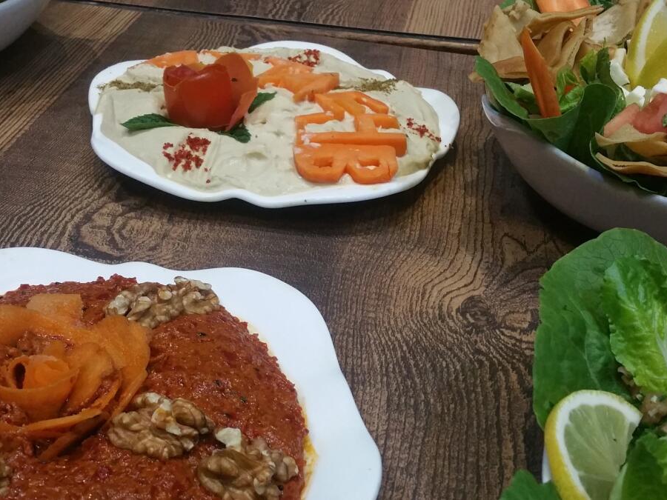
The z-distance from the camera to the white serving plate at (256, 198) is 49cm.
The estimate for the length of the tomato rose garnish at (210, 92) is 5cm.
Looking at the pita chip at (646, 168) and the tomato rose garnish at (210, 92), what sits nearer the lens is the pita chip.
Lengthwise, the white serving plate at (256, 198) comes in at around 19cm.
